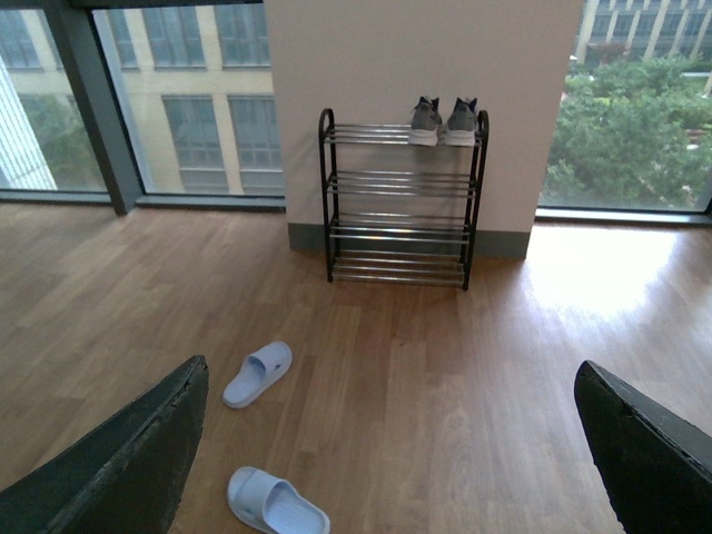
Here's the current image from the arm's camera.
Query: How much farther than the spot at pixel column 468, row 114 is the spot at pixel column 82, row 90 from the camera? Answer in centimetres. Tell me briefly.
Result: The gap is 48 centimetres.
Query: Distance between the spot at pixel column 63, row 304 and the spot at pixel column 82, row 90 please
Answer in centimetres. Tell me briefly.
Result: Just about 96 centimetres.
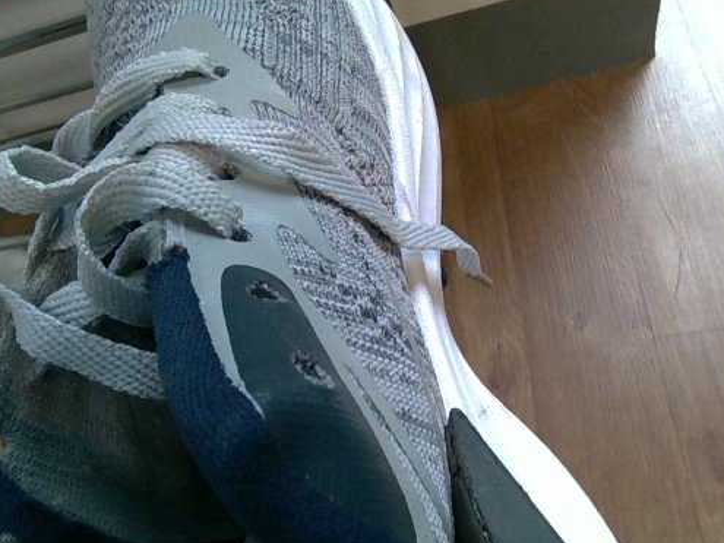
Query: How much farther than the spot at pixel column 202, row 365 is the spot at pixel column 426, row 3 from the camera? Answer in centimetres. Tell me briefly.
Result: The gap is 47 centimetres.
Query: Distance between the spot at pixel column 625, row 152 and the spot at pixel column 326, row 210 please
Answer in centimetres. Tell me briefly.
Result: Just about 58 centimetres.
